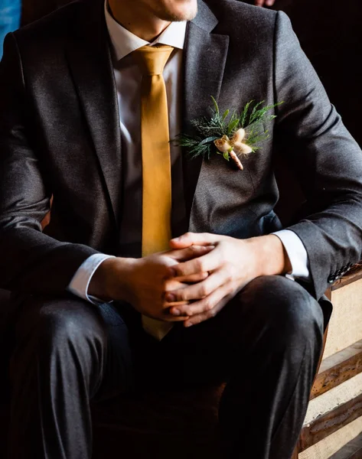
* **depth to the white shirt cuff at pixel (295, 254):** 1.622 m
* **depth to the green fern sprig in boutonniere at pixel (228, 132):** 1.713 m
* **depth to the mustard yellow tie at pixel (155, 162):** 1.740 m
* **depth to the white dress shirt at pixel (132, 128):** 1.773 m
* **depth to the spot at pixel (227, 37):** 1.751 m
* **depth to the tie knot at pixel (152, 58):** 1.745 m
